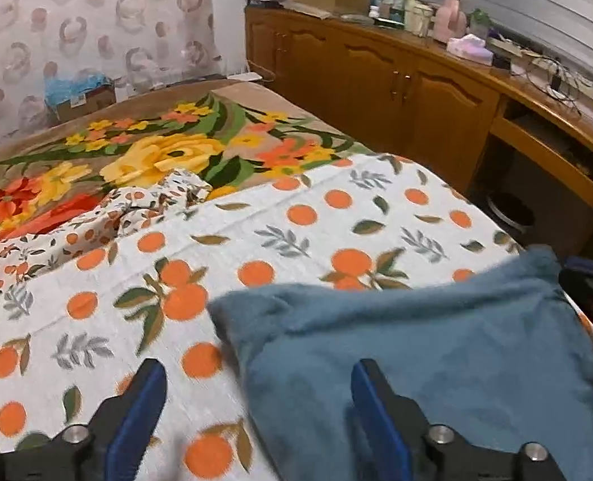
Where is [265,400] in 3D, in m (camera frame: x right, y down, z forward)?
(-0.011, 0.058, 0.116)

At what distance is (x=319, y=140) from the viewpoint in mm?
803

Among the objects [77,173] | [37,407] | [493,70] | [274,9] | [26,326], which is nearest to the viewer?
[37,407]

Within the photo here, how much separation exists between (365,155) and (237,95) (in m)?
0.860

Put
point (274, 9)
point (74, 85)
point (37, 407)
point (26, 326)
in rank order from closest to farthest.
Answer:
point (37, 407) → point (26, 326) → point (74, 85) → point (274, 9)

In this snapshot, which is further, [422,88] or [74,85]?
[74,85]

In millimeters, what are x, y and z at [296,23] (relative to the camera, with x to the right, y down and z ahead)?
(27, -936, 1286)

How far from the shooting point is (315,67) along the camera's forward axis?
132.7cm

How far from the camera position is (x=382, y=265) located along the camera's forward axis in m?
0.189

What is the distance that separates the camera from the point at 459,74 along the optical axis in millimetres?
874

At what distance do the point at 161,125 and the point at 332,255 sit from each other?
79.9cm

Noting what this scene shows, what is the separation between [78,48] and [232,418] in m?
1.607

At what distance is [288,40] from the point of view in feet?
4.496

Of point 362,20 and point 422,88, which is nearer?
point 422,88

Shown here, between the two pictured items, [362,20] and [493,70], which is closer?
[493,70]

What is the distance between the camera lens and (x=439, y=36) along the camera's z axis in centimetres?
105.4

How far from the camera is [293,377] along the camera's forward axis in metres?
0.119

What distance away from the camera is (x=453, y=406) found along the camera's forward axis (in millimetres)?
125

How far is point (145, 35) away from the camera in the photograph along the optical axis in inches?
49.28

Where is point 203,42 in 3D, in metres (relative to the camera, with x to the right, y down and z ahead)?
(-0.407, -0.963, 1.432)

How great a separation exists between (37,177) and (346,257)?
0.779 metres

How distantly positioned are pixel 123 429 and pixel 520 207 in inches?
53.03

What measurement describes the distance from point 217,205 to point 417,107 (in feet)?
3.421
